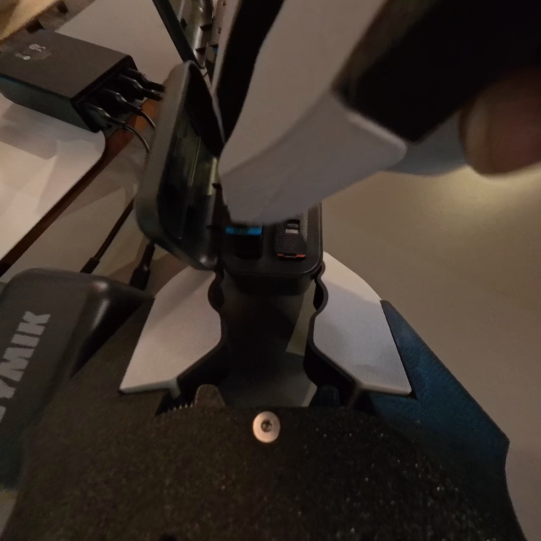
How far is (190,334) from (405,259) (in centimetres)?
14.2

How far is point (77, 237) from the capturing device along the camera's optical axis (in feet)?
0.54

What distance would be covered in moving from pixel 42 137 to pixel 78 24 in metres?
0.17

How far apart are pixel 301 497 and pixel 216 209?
108 mm

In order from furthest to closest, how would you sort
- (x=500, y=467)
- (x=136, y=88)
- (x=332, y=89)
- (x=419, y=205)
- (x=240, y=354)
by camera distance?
1. (x=136, y=88)
2. (x=419, y=205)
3. (x=240, y=354)
4. (x=500, y=467)
5. (x=332, y=89)

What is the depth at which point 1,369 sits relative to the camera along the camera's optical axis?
0.08 meters

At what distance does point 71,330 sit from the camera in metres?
0.09

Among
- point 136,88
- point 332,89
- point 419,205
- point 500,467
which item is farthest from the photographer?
point 136,88

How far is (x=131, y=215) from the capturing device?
17.0 cm

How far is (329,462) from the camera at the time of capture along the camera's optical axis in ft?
0.14

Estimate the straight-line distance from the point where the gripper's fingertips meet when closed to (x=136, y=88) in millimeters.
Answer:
182

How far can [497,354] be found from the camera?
13.1 centimetres

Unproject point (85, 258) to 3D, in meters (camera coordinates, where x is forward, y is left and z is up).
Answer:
(0.159, 0.130, 0.008)

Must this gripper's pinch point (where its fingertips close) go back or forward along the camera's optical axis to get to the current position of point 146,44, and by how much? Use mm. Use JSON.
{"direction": "forward", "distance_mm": 88}

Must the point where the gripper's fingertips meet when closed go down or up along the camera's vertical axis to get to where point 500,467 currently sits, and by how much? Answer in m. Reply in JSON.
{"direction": "down", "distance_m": 0.050}

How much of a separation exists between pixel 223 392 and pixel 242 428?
91 millimetres

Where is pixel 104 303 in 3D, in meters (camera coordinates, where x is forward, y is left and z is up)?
(0.091, 0.067, -0.013)

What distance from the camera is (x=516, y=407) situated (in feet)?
0.40

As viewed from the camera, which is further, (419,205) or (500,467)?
(419,205)

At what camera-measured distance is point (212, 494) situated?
0.04m

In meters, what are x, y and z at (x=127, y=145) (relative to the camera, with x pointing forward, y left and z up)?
(0.191, 0.121, 0.105)

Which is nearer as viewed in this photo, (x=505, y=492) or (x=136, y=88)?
(x=505, y=492)

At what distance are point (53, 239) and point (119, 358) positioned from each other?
0.16 metres

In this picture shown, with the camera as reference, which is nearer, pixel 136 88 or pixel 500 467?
pixel 500 467

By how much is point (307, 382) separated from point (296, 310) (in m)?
0.04

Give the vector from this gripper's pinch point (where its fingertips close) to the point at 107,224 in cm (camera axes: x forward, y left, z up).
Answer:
(2.4, 11.9, 2.4)

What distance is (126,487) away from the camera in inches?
1.59
